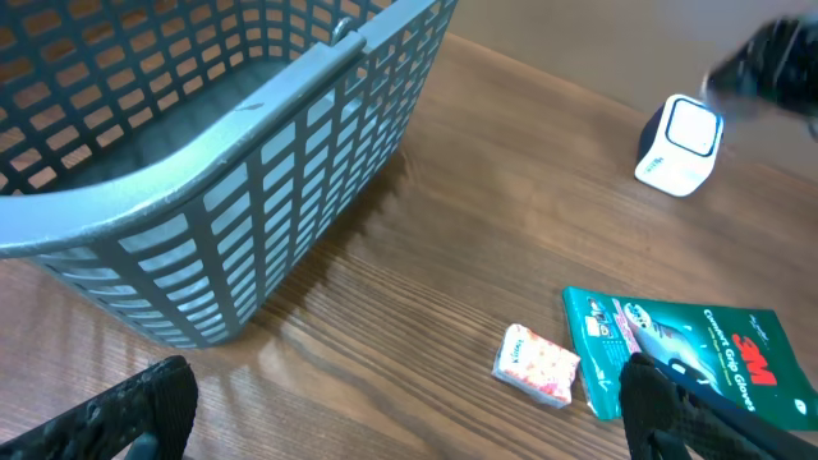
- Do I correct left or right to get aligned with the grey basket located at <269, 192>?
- left
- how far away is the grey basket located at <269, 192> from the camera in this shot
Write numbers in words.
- two hundred twenty-one millimetres
